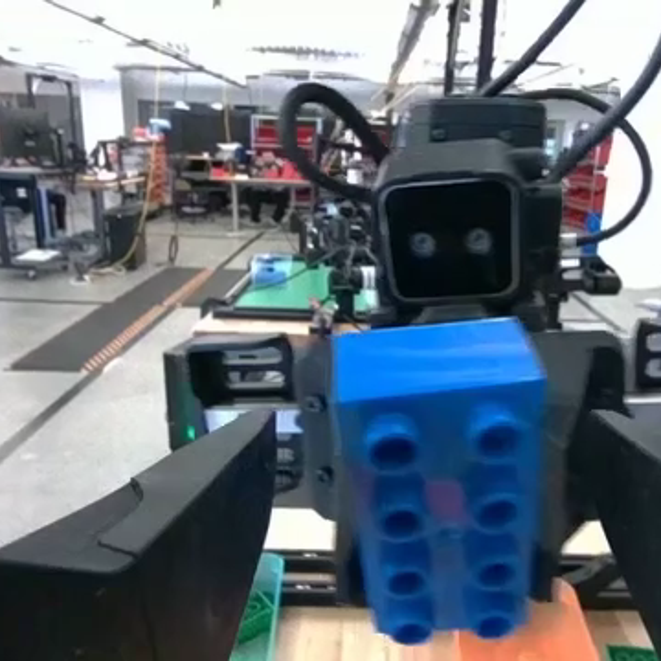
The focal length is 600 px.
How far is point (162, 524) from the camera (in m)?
0.063
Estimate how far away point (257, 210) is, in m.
6.689
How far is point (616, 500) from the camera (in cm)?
9.6
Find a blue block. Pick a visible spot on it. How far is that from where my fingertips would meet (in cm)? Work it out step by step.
Where the fingertips would meet: at (445, 439), depth ≈ 11.0 cm
Blue block: at (436, 467), depth ≈ 10.5 cm
Ahead = object depth - fingertip depth = 10.5 - 11.0 = -0.5 cm
Right of the fingertips ≈ -0.2 cm
Down from the fingertips ≈ 0.4 cm
Total distance = sqrt(ahead^2 + right^2 + down^2) = sqrt((-0.5)^2 + (-0.2)^2 + 0.4^2) = 0.7 cm
